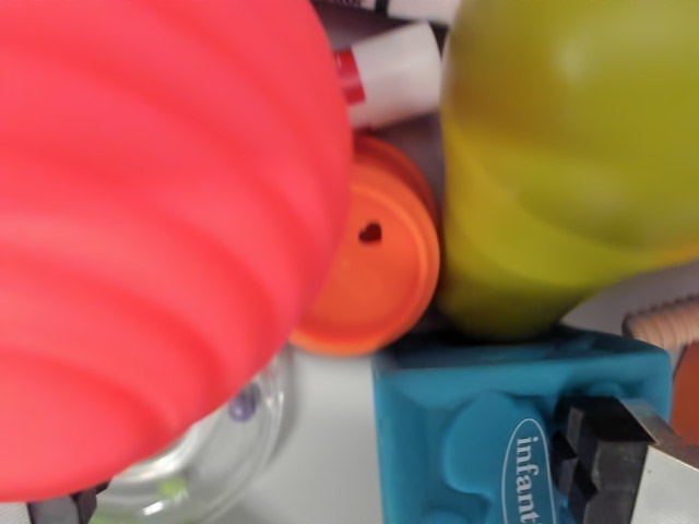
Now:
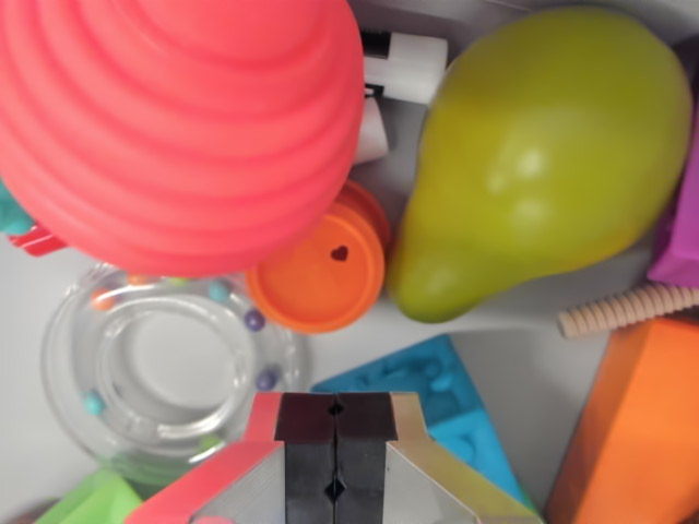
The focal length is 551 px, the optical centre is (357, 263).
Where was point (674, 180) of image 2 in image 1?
out of view
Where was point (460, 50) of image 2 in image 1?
out of view
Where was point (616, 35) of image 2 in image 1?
out of view
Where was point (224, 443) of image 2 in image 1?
[190, 486]
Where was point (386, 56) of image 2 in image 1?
out of view
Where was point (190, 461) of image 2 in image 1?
[147, 508]
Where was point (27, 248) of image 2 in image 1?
out of view
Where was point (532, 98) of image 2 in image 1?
out of view
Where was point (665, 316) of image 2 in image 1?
out of view
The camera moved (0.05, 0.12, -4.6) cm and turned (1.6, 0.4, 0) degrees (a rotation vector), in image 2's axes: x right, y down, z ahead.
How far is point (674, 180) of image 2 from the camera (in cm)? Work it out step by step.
Match in image 1: out of view, so can't triangulate
Depth by eye ≈ 12.7 cm
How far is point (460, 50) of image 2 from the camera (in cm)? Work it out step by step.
Match in image 1: out of view, so can't triangulate
Depth by eye ≈ 17.0 cm
